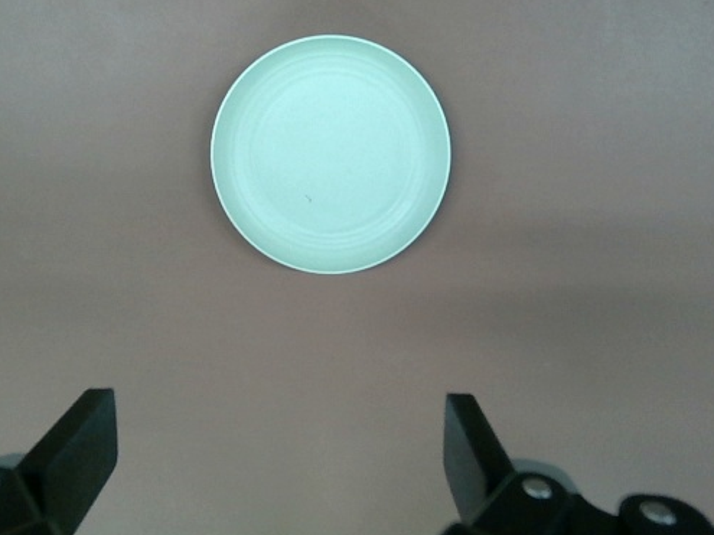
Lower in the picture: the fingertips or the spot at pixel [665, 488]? the spot at pixel [665, 488]
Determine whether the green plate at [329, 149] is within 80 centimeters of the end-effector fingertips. yes
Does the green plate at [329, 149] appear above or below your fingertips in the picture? above
